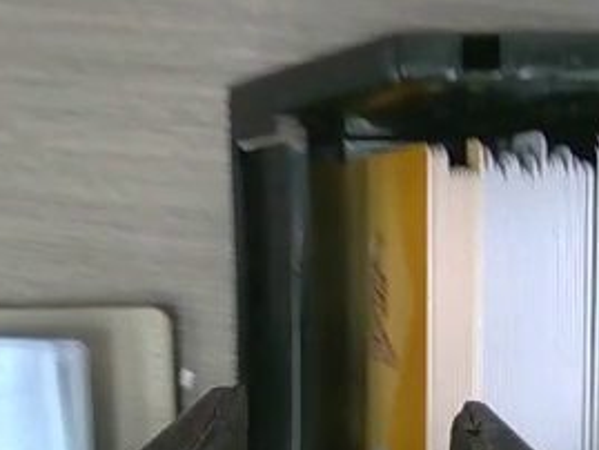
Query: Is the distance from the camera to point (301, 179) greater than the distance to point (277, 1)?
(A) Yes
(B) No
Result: (B) No
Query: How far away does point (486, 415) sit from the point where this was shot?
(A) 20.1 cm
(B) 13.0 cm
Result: (B) 13.0 cm
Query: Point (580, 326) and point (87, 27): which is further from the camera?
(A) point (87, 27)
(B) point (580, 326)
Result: (A) point (87, 27)
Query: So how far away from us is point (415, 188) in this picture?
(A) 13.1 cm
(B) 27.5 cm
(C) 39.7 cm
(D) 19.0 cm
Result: (D) 19.0 cm
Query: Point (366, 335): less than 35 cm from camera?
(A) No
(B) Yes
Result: (B) Yes
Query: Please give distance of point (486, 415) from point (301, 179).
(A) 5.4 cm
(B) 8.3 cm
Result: (B) 8.3 cm
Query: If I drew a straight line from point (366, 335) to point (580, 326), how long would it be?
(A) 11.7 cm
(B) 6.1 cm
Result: (B) 6.1 cm
